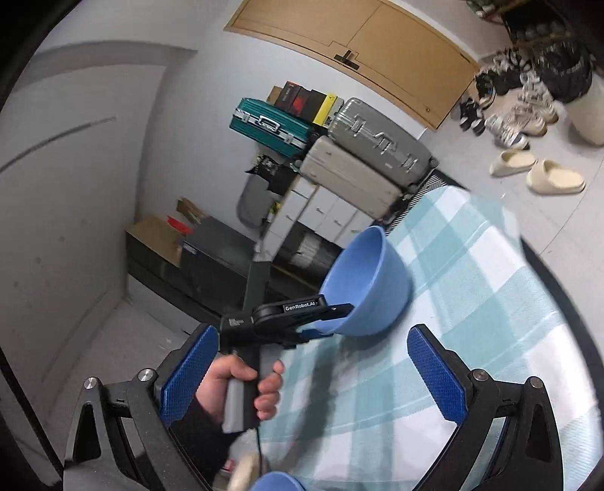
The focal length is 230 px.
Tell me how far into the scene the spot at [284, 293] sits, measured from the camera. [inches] 87.0 in
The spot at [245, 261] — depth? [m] 2.245 m
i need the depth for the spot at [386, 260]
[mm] 256 mm
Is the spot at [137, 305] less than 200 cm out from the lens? no
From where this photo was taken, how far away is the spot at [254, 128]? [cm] 142.3 cm
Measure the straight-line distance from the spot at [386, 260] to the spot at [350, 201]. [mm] 1426 mm
